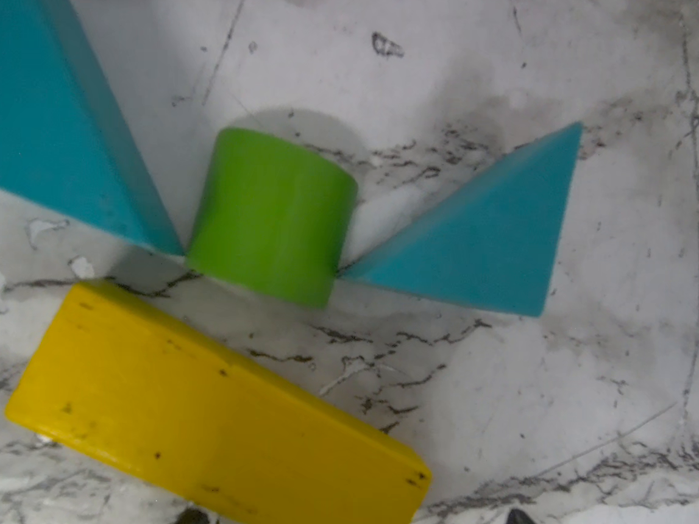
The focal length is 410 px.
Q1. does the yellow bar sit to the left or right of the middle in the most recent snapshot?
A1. left

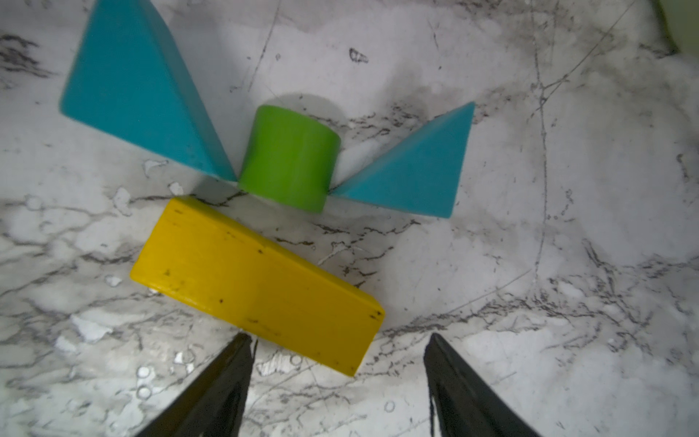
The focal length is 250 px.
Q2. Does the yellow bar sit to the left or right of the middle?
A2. left

